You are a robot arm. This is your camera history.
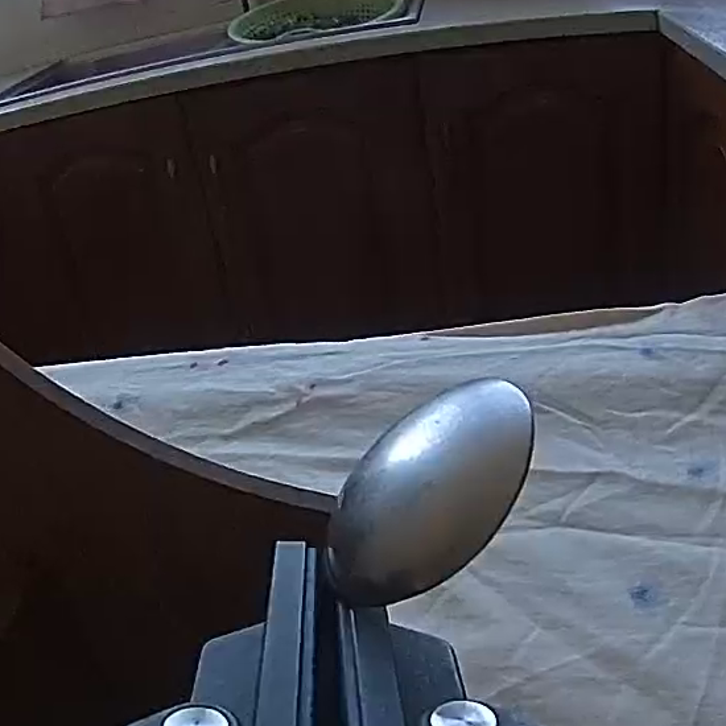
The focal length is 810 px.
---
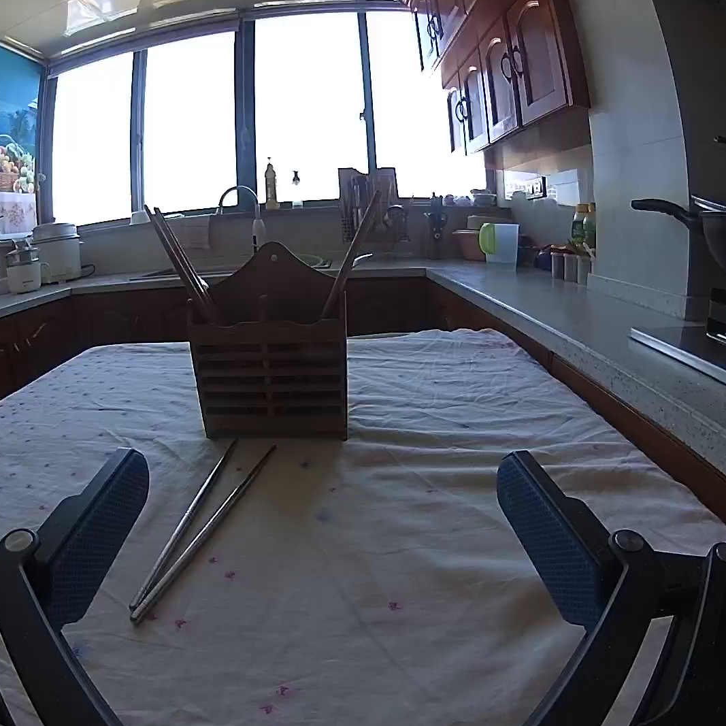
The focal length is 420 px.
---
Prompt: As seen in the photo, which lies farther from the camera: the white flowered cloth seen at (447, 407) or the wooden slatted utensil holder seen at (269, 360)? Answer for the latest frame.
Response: the white flowered cloth

